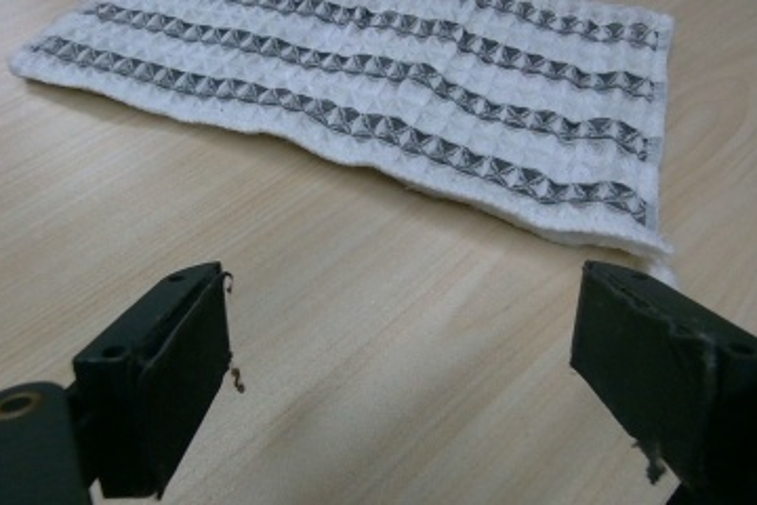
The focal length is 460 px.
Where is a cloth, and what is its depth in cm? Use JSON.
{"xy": [488, 97], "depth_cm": 18.3}
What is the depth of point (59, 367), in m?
0.131
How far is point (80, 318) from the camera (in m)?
0.139
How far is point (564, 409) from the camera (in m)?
0.120
